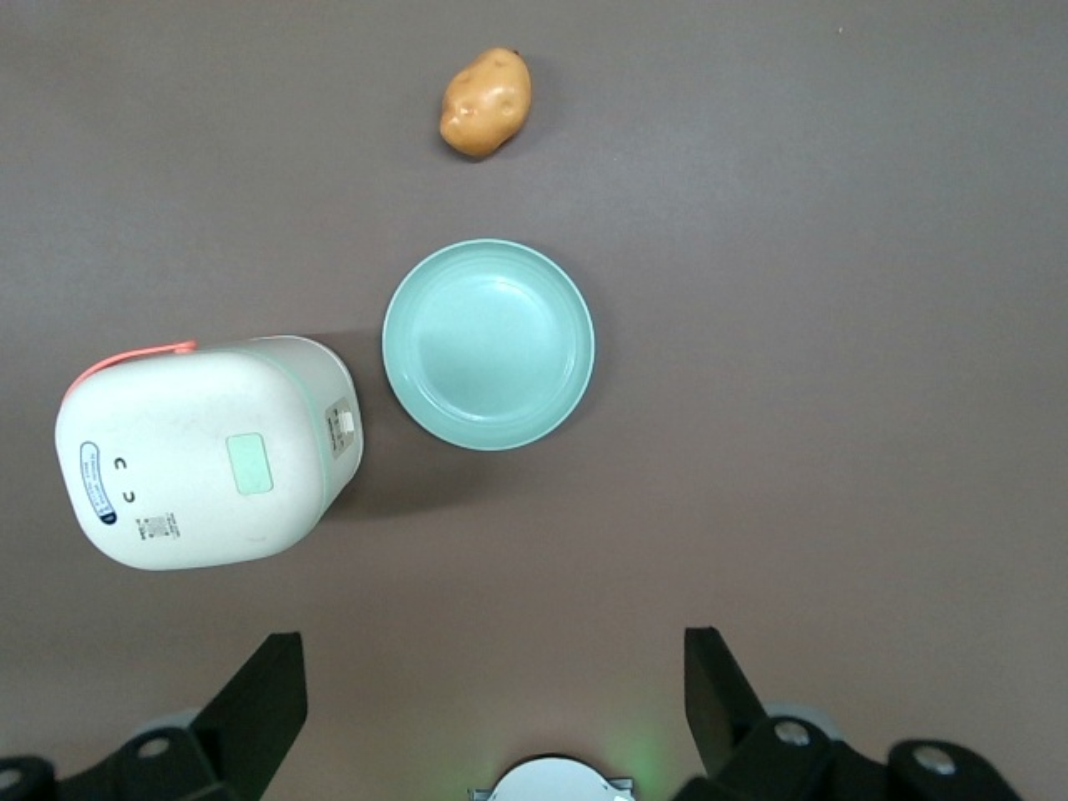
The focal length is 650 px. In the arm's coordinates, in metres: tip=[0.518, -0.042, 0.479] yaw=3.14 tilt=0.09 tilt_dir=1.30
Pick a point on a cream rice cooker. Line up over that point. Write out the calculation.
Cream rice cooker: pixel (202, 453)
Where the gripper would land: (544, 353)
Offset right in the picture ≈ -0.241 m
Offset up in the picture ≈ -0.041 m
Picture right, in the arm's axes = (cos(yaw), sin(yaw)) = (cos(3.14), sin(3.14)) = (-1.000, 0.002)
Picture up, in the arm's axes = (-sin(yaw), cos(yaw)) = (-0.002, -1.000)
Move = offset right × picture right + offset up × picture up = -0.241 × (-1.000, 0.002) + (-0.041) × (-0.002, -1.000) = (0.241, 0.041) m
New position = tip + move = (0.518, -0.042) + (0.241, 0.041) = (0.759, -0.001) m
Length of the move = √(0.241² + 0.041²) = 0.244 m
Already lined up (within 0.02 m)? 0.244 ≥ 0.02, so no
